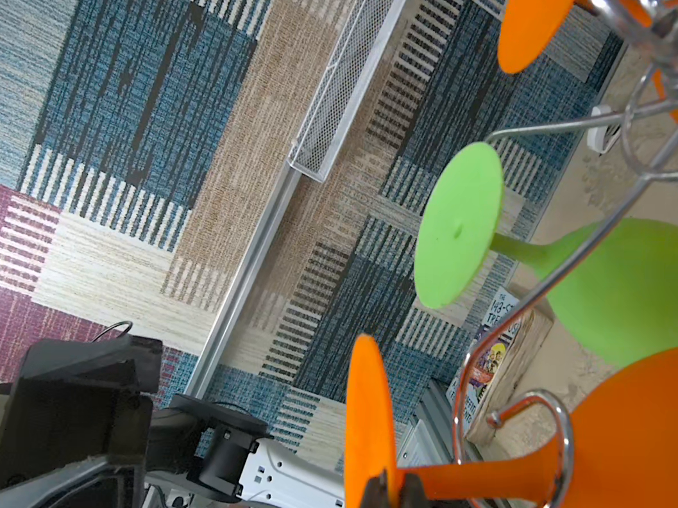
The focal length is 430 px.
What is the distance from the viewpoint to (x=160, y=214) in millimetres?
692

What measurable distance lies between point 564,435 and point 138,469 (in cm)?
18.0

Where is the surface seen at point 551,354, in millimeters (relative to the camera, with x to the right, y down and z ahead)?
(284, 125, 542)

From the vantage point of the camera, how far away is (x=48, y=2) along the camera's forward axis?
612 millimetres

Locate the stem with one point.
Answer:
(489,478)

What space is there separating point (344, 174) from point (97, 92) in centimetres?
35.7

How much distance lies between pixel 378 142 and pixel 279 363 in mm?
395

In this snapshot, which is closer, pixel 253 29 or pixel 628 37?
pixel 628 37

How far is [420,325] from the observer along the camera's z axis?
0.791 m

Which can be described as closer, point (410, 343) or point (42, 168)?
point (42, 168)

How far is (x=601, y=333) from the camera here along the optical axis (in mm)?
202

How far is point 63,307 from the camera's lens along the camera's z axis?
710 mm

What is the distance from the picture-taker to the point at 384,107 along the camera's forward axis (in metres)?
0.690

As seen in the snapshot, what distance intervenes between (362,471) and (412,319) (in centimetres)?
68.9

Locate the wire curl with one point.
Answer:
(567, 448)

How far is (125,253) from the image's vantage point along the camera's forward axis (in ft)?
2.298

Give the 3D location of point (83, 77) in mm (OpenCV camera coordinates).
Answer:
(-341, -225, 636)

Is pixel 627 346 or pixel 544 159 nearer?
pixel 627 346

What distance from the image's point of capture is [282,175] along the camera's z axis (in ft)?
2.190
